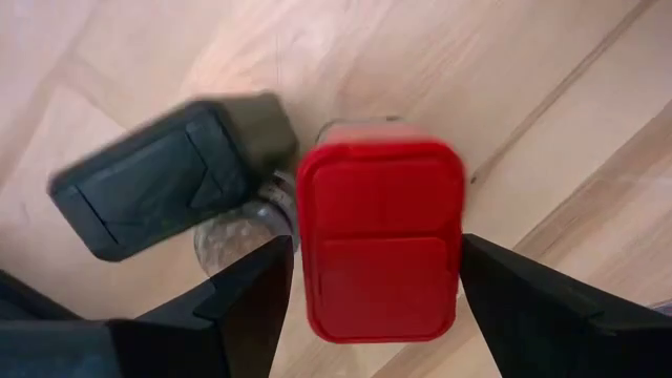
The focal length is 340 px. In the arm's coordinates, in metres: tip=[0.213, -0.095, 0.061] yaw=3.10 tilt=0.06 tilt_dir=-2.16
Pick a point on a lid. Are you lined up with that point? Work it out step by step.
Lid: at (381, 188)
Where the gripper would land: (370, 251)
Gap right in the image ≈ 0.002 m
Gap up in the image ≈ 0.024 m
Image right, in the arm's axes = (cos(yaw), sin(yaw)) = (cos(3.10), sin(3.10)) = (-0.999, 0.042)
Image up, in the arm's axes = (-sin(yaw), cos(yaw)) = (-0.042, -0.999)
Move = gap right * image right + gap up * image up = 0.002 * (-0.999, 0.042) + 0.024 * (-0.042, -0.999) = (-0.003, -0.024) m
Target = tip + move = (0.213, -0.095) + (-0.003, -0.024) = (0.210, -0.119) m
Length of the move = sqrt((-0.003)^2 + (-0.024)^2) = 0.024 m
Lined up (within 0.02 m)? 0.024 >= 0.02, so no
